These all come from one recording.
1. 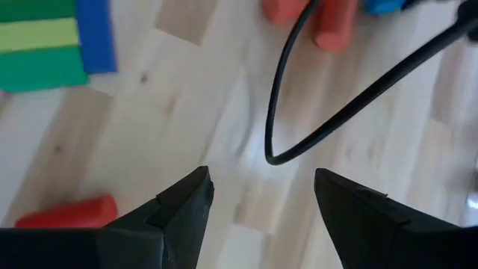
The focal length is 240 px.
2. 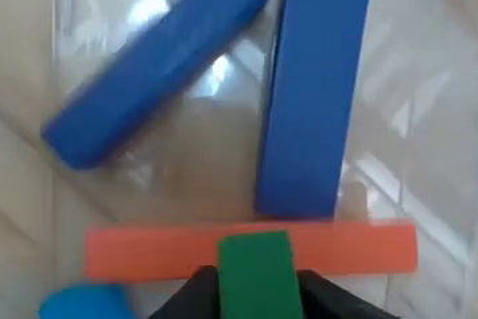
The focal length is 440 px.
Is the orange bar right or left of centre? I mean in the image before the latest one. right
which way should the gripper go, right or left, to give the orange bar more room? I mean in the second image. left
